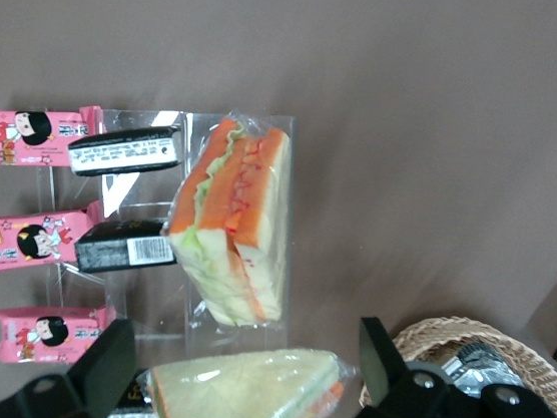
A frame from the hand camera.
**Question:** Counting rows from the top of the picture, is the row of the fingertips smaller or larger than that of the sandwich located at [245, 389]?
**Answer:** smaller

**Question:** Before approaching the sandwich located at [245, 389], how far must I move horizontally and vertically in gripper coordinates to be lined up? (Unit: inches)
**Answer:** left by 0.4 inches and down by 3.7 inches

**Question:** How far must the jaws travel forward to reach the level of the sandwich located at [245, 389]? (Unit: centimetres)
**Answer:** 9.2 centimetres

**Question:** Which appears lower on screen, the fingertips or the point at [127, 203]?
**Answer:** the fingertips

